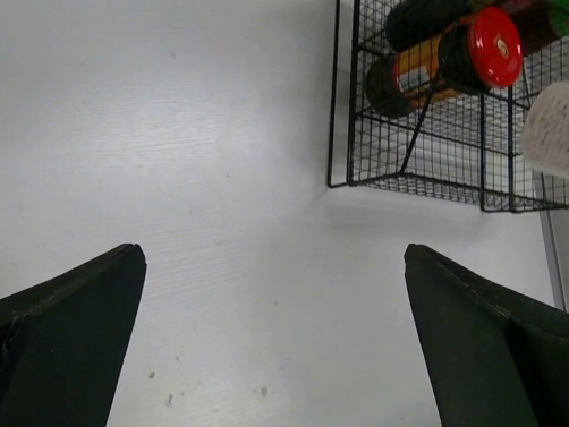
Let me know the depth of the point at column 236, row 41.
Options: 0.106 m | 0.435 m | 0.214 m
0.435 m
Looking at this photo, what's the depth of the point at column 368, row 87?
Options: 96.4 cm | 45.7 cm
45.7 cm
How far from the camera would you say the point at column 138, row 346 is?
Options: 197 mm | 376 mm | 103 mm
376 mm
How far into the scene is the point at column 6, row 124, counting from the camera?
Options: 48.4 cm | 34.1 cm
34.1 cm
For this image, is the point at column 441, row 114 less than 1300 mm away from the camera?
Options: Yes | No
Yes
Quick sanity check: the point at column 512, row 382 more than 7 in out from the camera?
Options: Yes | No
No
